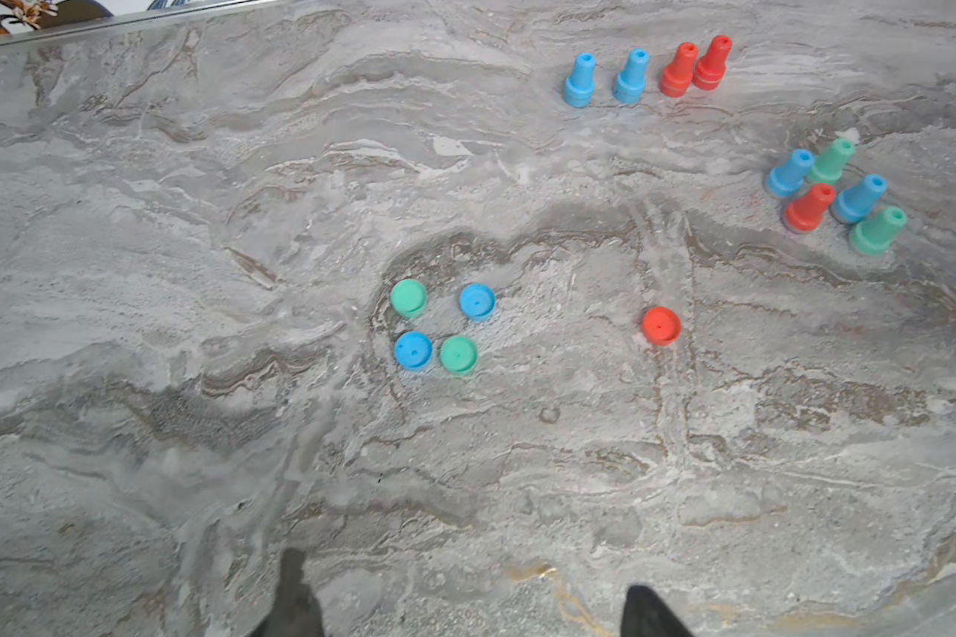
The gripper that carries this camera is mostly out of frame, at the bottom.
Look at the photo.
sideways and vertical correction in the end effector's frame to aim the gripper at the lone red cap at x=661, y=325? right by 13.7 cm / down by 7.1 cm
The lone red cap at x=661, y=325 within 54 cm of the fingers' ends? yes
